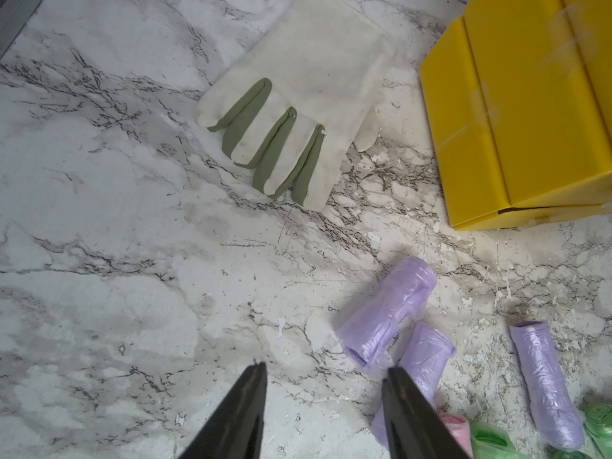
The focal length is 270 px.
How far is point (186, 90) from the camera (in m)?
0.25
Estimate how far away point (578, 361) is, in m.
0.31
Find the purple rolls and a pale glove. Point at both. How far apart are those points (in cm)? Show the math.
Purple rolls: at (391, 308), depth ≈ 22.7 cm
Pale glove: at (308, 86), depth ≈ 28.5 cm
Offset across the image ≈ 21.9 cm
Depth offset = 28.5 − 22.7 = 5.8 cm
Total distance = √(offset across the image² + depth offset²) = √(21.9² + 5.8²) = 22.7 cm
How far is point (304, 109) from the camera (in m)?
0.27
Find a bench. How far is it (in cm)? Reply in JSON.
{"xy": [102, 230], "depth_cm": 20.9}
